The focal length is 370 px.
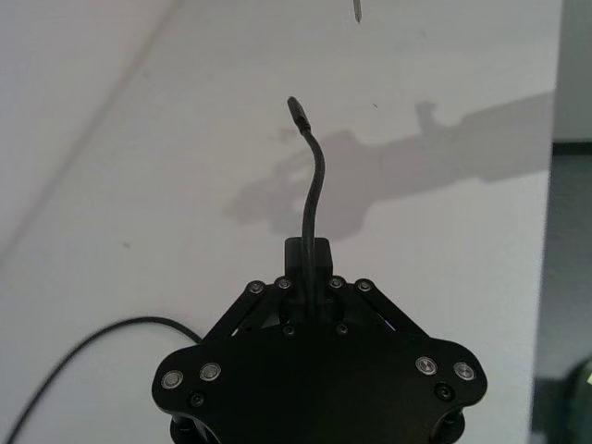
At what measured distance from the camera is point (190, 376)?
3.93 inches

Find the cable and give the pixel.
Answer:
[319, 177]

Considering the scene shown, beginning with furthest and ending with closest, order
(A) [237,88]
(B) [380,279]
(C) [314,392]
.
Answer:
(A) [237,88], (B) [380,279], (C) [314,392]

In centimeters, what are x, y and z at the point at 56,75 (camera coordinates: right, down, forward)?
(-30.6, -19.3, 46.1)

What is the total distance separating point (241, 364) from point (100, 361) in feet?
0.799

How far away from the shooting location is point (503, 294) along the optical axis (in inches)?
8.17

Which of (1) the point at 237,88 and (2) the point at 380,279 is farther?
(1) the point at 237,88

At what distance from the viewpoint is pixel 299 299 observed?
0.146 metres

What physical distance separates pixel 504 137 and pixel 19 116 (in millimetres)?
510

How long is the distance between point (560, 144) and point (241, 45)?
3.522ft

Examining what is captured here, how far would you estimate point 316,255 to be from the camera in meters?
0.159

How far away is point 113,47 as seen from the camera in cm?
52.9

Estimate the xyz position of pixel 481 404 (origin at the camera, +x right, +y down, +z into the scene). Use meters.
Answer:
(0.095, 0.092, 0.186)

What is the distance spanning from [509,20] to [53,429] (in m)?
0.496

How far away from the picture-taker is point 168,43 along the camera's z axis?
21.60 inches

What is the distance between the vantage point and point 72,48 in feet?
1.561

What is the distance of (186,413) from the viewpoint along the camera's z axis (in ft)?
0.296

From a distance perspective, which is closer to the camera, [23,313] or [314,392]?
[314,392]
